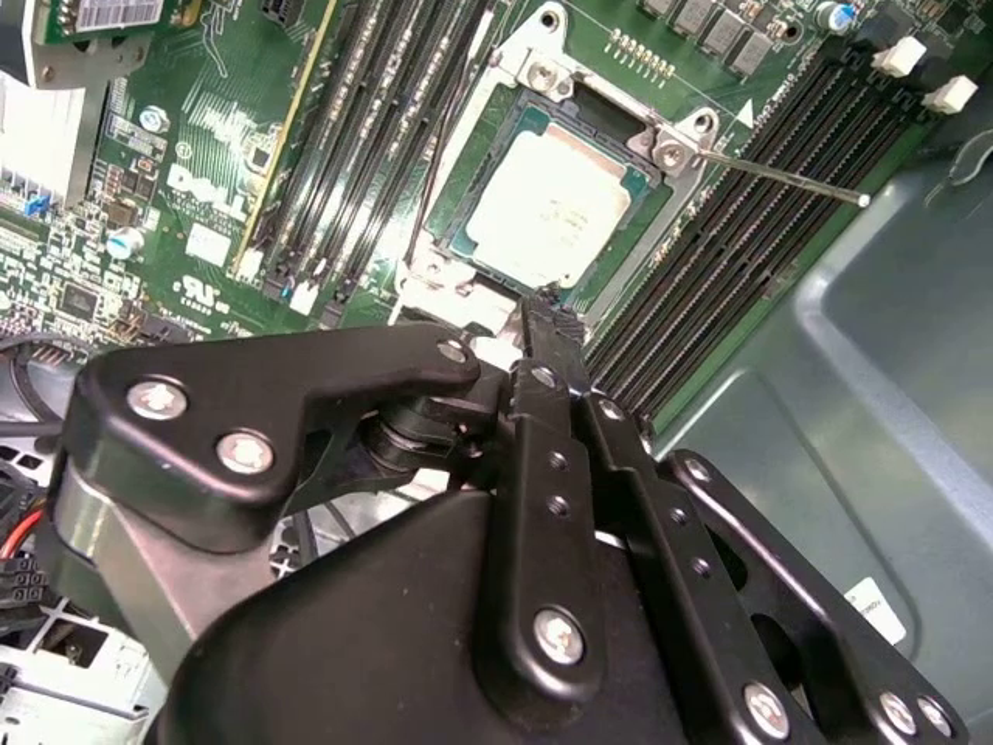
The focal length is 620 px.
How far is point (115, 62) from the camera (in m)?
0.148
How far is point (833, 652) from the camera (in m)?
0.091
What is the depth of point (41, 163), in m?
0.187
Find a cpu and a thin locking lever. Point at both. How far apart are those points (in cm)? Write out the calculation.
Cpu: pixel (551, 202), depth ≈ 19.3 cm
Thin locking lever: pixel (775, 176), depth ≈ 15.0 cm
Offset across the image ≈ 5.1 cm
Depth offset = 19.3 - 15.0 = 4.3 cm
Total distance = sqrt(offset across the image^2 + depth offset^2) = sqrt(5.1^2 + 4.3^2) = 6.7 cm
